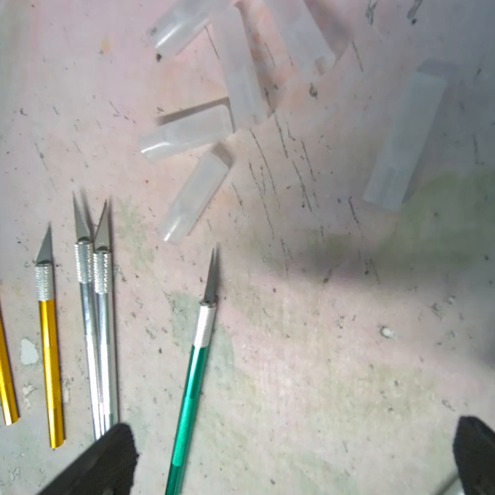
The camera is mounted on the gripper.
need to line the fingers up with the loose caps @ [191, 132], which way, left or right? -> left
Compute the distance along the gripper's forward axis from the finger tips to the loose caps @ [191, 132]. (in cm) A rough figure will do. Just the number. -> 9
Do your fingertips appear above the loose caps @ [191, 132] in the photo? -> no
